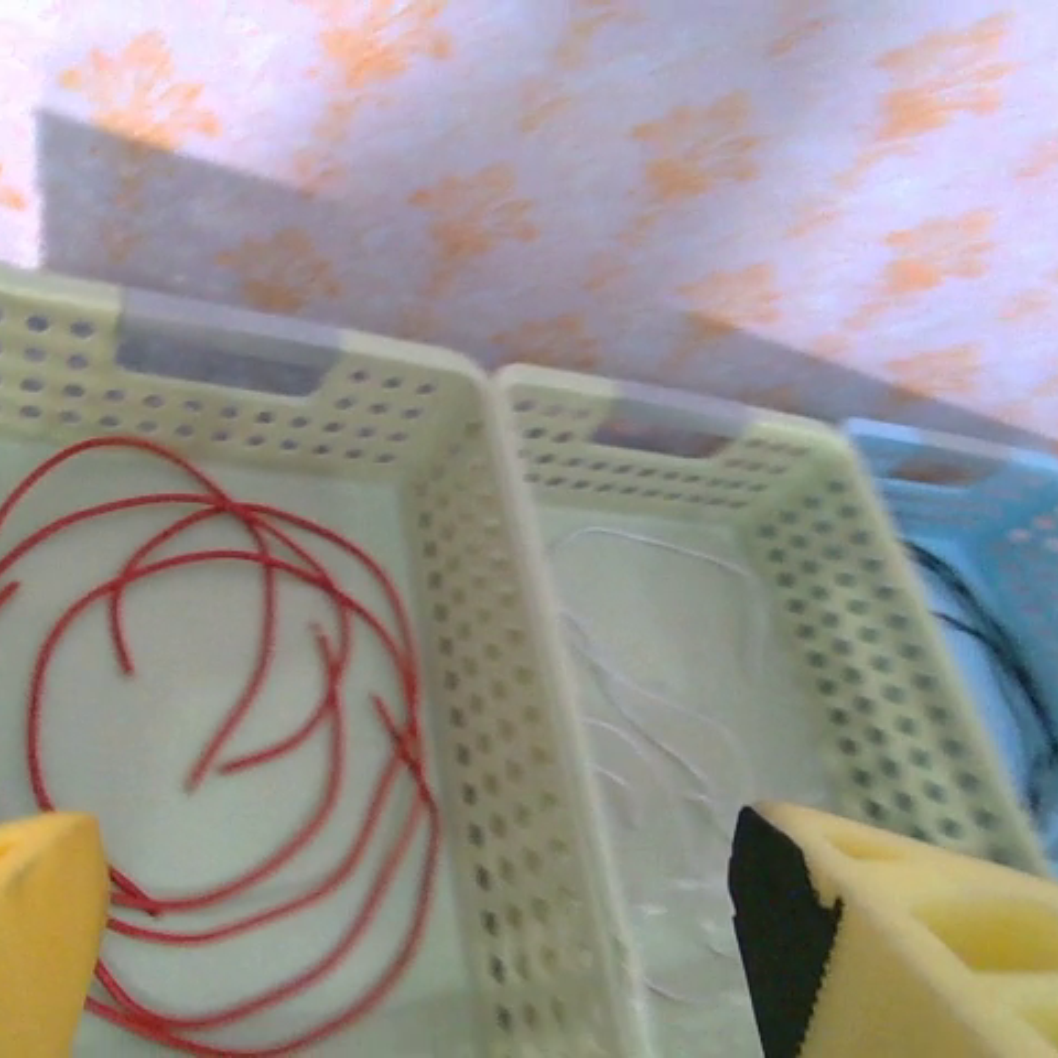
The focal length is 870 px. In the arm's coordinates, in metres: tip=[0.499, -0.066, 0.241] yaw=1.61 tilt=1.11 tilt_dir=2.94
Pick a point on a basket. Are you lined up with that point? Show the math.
Basket: at (364, 435)
Going straight down, the gripper lands at: (112, 1022)
Gap right in the image ≈ 0.059 m
Gap up in the image ≈ 0.221 m
Image right, in the arm's axes = (cos(yaw), sin(yaw)) = (cos(1.61), sin(1.61)) = (-0.039, 0.999)
Image up, in the arm's axes = (-sin(yaw), cos(yaw)) = (-0.999, -0.039)
Move = gap right × image right + gap up × image up = 0.059 × (-0.039, 0.999) + 0.221 × (-0.999, -0.039) = (-0.223, 0.050) m
Goal = tip + move = (0.499, -0.066) + (-0.223, 0.050) = (0.276, -0.016) m
Distance to move = √((-0.223)² + 0.050²) = 0.229 m
Lined up (within 0.02 m)? 0.229 ≥ 0.02, so no
